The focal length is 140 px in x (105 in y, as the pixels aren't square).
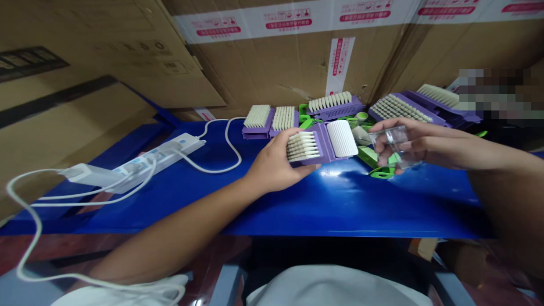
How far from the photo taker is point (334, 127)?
0.548ft

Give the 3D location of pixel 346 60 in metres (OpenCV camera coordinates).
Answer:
(0.164, -0.269, 0.281)

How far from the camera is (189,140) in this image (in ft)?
1.346

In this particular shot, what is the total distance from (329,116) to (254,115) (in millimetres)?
200

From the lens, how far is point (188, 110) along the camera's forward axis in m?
0.490

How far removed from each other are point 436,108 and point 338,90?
219 mm

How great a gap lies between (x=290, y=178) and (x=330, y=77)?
33.8 cm

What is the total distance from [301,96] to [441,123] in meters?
0.316

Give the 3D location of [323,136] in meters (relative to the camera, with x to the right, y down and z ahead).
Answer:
(0.068, -0.029, 0.174)

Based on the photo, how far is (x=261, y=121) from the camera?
0.361m

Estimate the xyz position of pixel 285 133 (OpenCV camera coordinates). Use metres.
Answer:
(0.022, -0.039, 0.213)

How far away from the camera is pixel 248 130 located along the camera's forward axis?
14.50 inches

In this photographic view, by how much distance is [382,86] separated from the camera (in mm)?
311

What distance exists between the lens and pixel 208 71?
14.21 inches

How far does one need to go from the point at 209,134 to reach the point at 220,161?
5.21 inches

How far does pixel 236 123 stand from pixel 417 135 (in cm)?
44.6

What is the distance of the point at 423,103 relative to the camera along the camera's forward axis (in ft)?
0.808

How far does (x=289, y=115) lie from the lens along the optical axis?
355 mm
